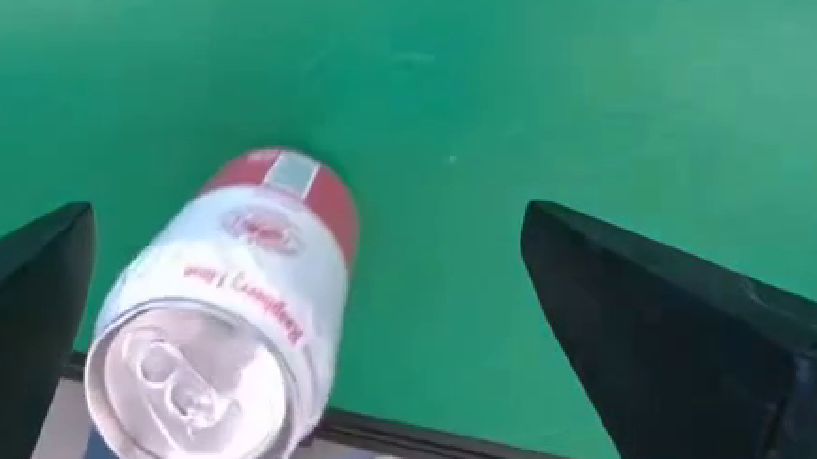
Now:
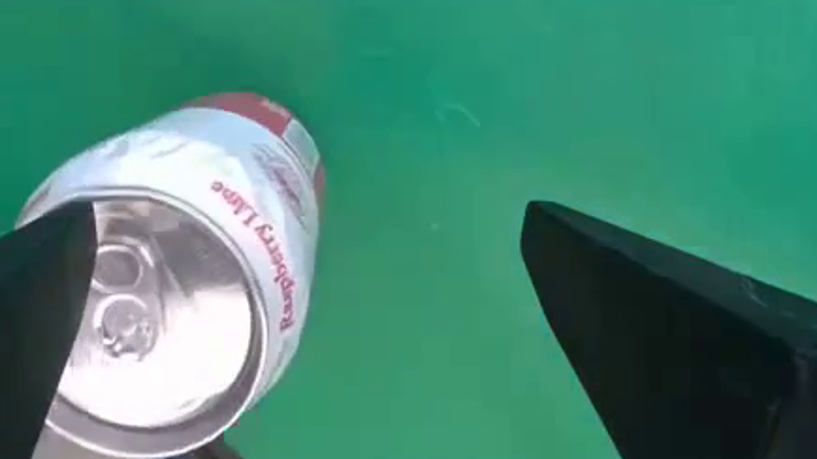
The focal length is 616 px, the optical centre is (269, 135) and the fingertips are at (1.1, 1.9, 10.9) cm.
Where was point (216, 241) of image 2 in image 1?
[205, 311]
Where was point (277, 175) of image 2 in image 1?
[248, 227]
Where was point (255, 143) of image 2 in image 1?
[227, 211]
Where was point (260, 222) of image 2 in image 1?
[231, 279]
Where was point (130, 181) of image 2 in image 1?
[132, 303]
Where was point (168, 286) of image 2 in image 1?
[197, 359]
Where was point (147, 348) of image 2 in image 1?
[211, 412]
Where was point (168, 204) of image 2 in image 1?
[160, 306]
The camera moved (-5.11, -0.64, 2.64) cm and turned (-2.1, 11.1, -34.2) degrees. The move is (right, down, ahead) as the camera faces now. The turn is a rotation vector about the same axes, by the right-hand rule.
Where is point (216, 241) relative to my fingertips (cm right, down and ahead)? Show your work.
Match in image 1: (205, 311)
Lens distortion: small
Without the rotation = (205, 311) rotated by (2.1, -11.1, 34.2) degrees = (1, 192)
Shift in x = 1 - 216 = -215 px
Pixels from centre = 1 - 269 = -268 px
Depth = (focal length * move right - pixels from centre * move ahead) / shift = (616 * (-5.11) - (-268) * 2.64) / (-215) = (-3147.76 - (-707.52)) / (-215) = -2440.24 / (-215) = 11.3 cm
Right of the camera = (x - centre x) * depth / focal length = (216 - 269) * 11.3 / 616 = -1.0 cm
Down from the camera = (y - centre y) * depth / focal length = (241 - 135) * 11.3 / 616 = 1.9 cm
Offset = (right, down, depth) - fingertips = (-1.0, 1.9, 11.3) - (1.1, 1.9, 10.9) = (-2.1, 0.0, 0.4) cm
Is that point where the fingertips would close? maybe
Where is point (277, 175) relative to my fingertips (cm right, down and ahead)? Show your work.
Match in image 1: (248, 227)
Lens distortion: small
Without the rotation = (248, 227) rotated by (2.1, -11.1, 34.2) degrees = (90, 144)
Shift in x = 90 - 277 = -187 px
Pixels from centre = 90 - 269 = -179 px
Depth = (focal length * move right - pixels from centre * move ahead) / shift = (616 * (-5.11) - (-179) * 2.64) / (-187) = (-3147.76 - (-472.56)) / (-187) = -2675.2 / (-187) = 14.3 cm
Right of the camera = (x - centre x) * depth / focal length = (277 - 269) * 14.3 / 616 = 0.2 cm
Down from the camera = (y - centre y) * depth / focal length = (175 - 135) * 14.3 / 616 = 0.9 cm
Offset = (right, down, depth) - fingertips = (0.2, 0.9, 14.3) - (1.1, 1.9, 10.9) = (-0.9, -1.0, 3.4) cm
Is that point where the fingertips would close? no
